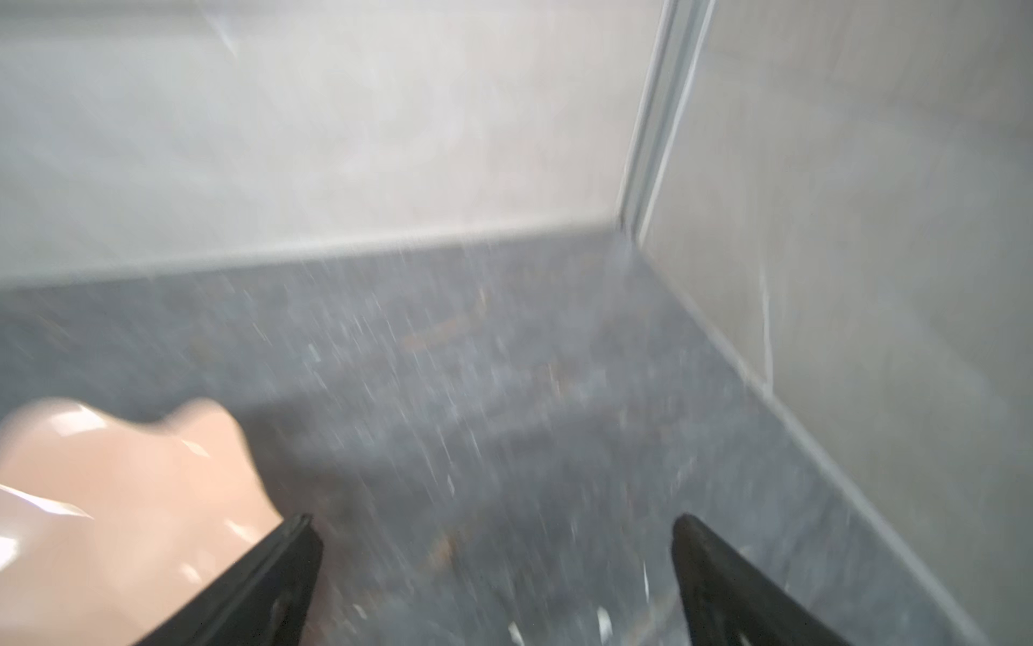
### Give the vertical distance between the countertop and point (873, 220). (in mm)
Point (873, 220) is 138 mm above the countertop.

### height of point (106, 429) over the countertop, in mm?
Relative to the countertop, the height of point (106, 429) is 62 mm.

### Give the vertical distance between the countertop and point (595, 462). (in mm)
Measured up from the countertop, point (595, 462) is at 0 mm.

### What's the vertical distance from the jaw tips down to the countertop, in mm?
The fingertips are 159 mm off the countertop.

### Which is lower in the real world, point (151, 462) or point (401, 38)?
The one that's lower is point (151, 462).

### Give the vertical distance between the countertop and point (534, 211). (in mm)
Relative to the countertop, the height of point (534, 211) is 37 mm.

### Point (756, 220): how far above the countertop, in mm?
Point (756, 220) is 99 mm above the countertop.

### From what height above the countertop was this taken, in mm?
The camera is 259 mm above the countertop.

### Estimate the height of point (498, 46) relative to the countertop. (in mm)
Measured up from the countertop, point (498, 46) is at 210 mm.

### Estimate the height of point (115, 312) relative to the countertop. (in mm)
Relative to the countertop, the height of point (115, 312) is 0 mm.

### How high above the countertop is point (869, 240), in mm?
Measured up from the countertop, point (869, 240) is at 126 mm.

